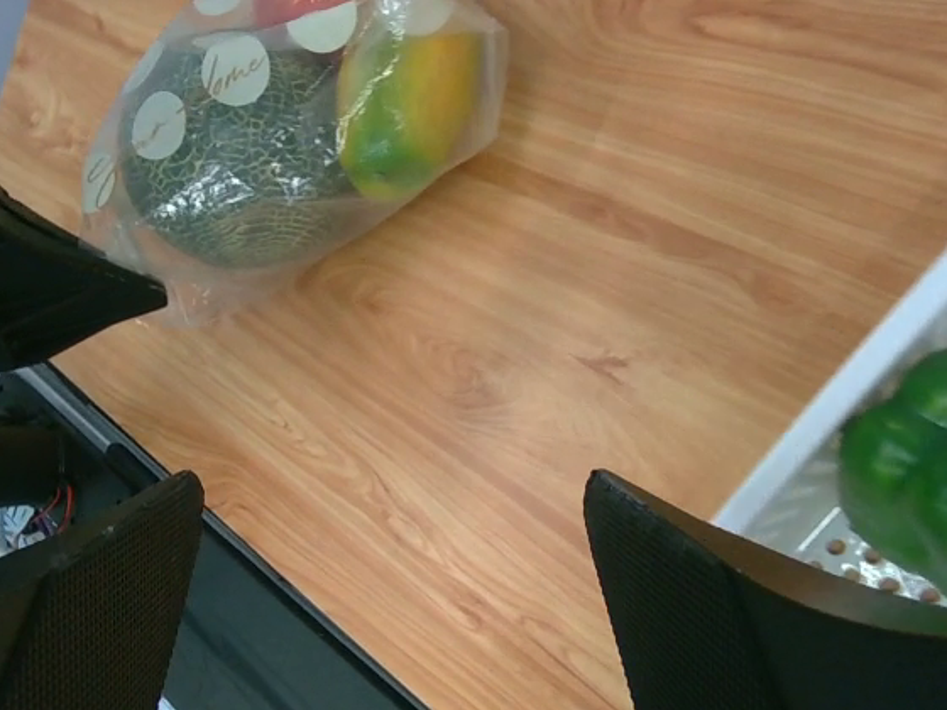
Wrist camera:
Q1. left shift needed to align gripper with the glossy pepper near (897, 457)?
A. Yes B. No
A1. B. No

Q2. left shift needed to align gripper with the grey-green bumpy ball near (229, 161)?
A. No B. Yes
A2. B. Yes

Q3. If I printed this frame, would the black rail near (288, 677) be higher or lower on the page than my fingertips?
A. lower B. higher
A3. A. lower

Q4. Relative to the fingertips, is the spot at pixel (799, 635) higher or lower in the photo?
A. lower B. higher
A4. A. lower

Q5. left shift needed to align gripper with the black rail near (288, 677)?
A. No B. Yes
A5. B. Yes

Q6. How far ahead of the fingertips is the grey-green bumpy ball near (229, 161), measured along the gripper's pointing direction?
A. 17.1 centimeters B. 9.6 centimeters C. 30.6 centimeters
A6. A. 17.1 centimeters

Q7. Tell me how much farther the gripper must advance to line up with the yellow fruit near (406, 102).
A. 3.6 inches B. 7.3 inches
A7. B. 7.3 inches

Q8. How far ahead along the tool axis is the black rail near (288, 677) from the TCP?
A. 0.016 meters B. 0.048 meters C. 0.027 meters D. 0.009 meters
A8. B. 0.048 meters

